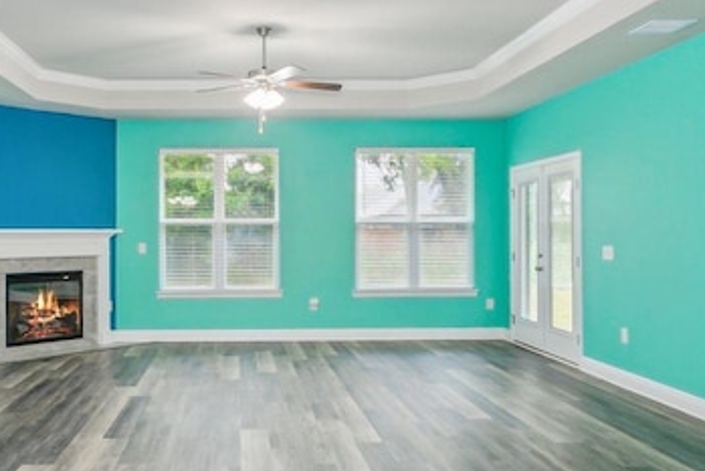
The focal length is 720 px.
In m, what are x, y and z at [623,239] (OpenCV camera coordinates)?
(2.32, 0.03, 6.19)

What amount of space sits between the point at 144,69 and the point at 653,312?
5141 millimetres

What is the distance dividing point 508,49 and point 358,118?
7.94 ft

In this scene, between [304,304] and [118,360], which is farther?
[304,304]

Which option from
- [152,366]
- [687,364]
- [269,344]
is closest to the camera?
[687,364]

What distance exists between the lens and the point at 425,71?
7319 mm

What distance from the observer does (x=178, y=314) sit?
843cm

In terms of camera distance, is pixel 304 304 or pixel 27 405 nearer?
pixel 27 405

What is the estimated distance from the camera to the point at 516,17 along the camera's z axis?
541 cm

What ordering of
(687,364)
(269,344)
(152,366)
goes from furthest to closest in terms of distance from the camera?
(269,344), (152,366), (687,364)

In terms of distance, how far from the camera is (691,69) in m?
5.21

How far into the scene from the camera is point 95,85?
7478 mm

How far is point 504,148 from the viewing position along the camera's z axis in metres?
8.72

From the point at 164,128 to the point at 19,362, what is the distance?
3015 mm

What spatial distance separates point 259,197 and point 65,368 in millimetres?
2910

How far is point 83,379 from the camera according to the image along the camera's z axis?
6.39 meters

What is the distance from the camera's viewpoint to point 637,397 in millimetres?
5710

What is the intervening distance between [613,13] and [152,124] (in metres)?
5.47

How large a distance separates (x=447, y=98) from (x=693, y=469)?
4.65 m

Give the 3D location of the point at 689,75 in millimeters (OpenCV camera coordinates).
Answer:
(2461, -1166, 5234)

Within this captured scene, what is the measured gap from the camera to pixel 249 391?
589 centimetres

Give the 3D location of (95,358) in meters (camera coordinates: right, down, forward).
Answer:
(-2.65, 1.27, 7.40)

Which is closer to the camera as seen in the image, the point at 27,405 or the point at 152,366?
the point at 27,405
